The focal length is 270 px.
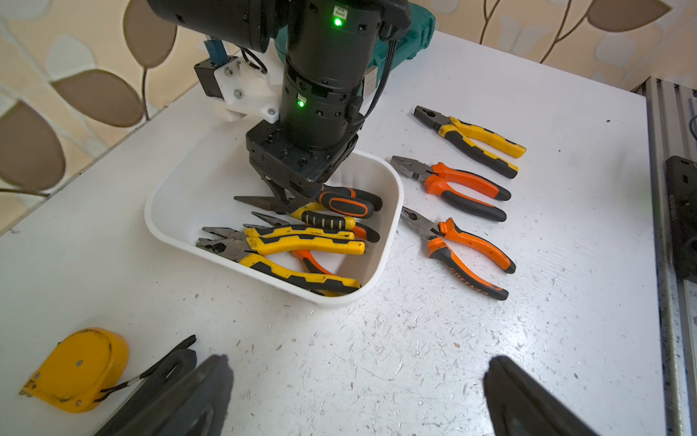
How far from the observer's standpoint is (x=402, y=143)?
1.309 ft

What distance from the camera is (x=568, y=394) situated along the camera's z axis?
246 millimetres

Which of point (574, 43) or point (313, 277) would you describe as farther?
point (574, 43)

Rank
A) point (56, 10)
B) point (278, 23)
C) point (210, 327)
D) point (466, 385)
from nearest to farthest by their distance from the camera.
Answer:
point (278, 23) → point (466, 385) → point (210, 327) → point (56, 10)

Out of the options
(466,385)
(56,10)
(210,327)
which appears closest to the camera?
(466,385)

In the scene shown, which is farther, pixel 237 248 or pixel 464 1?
pixel 464 1

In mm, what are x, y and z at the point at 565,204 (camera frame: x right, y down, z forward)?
(294, -18, 348)

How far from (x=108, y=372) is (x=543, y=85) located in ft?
2.293

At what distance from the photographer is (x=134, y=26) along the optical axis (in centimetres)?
38.2

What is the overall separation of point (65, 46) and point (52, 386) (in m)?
0.351

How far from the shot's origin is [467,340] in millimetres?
269

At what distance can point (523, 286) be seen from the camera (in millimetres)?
296

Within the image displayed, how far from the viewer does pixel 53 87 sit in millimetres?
338

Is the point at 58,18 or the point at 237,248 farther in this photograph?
the point at 58,18

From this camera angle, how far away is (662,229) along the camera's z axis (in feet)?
1.071

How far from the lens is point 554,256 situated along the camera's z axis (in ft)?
1.023

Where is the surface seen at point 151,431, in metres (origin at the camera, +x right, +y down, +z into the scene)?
(-0.045, 0.046, 0.064)

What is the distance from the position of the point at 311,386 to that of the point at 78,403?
190 millimetres

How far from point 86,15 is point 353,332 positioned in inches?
18.70

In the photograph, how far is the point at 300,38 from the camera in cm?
17.4

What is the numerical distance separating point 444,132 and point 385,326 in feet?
0.905

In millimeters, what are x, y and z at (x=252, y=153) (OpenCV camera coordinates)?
(-85, -54, 242)

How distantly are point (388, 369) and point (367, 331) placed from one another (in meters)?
0.038
